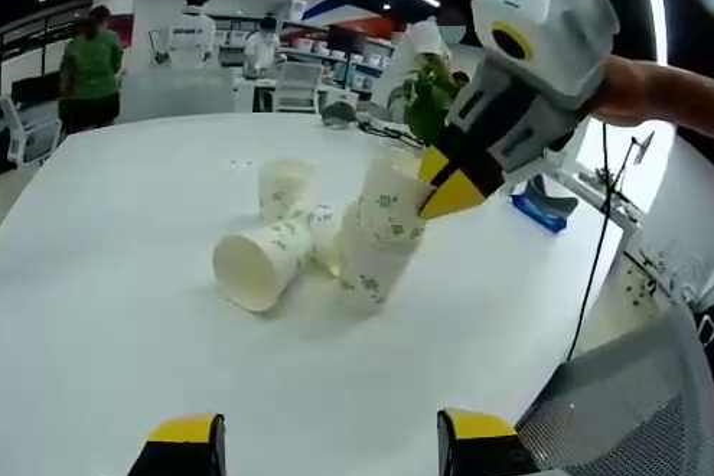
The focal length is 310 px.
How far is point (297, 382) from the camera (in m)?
0.23
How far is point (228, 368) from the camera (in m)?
0.23
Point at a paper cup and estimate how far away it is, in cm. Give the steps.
Pixel: (256, 266)
Endpoints: (256, 231), (275, 302)
Size in the image = √((275 - 256)² + (302 - 231)²) = 73 px
True size ≈ 6.4 cm
Distance = focal length × true size / size in the image = 310 × 6.4 / 73 = 27.2 cm
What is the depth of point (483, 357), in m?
0.28
